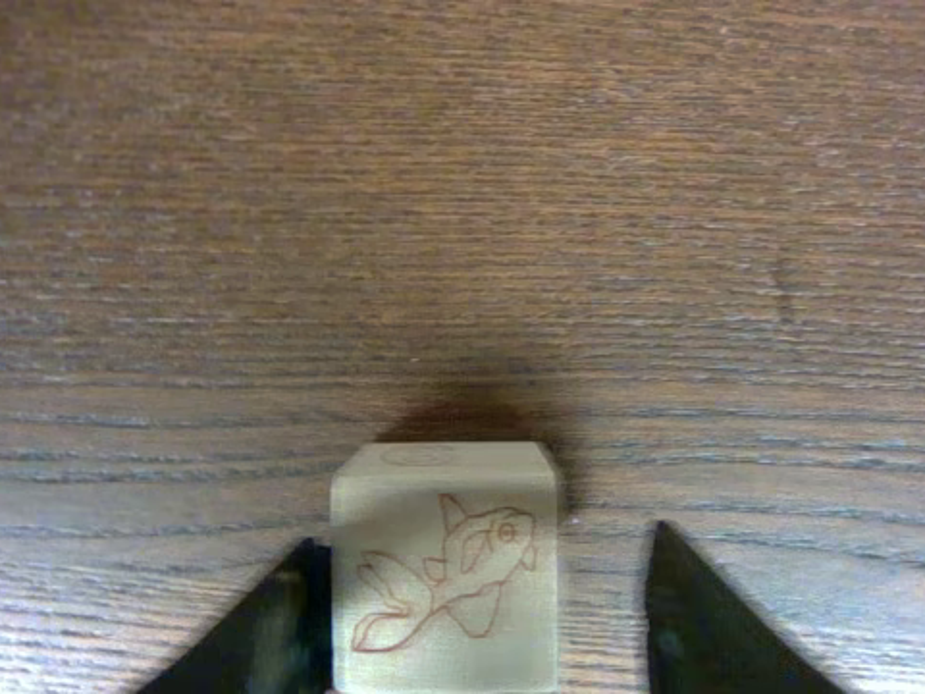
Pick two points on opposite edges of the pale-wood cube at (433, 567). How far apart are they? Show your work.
True size ≈ 2.9 cm
Edge pixels: (334, 568), (556, 566)
Apparent size = √((556 - 334)² + (568 - 566)²) = 222 px
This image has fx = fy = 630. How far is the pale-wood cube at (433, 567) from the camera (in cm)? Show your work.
Distance = focal length × true size / apparent size = 630 × 2.9 / 222 = 8.2 cm
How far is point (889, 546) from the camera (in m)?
0.112
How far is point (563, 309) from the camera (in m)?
0.112
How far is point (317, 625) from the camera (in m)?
0.068
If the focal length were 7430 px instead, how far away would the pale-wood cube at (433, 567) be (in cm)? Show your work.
Distance = focal length × true size / apparent size = 7430 × 2.9 / 222 = 97.1 cm
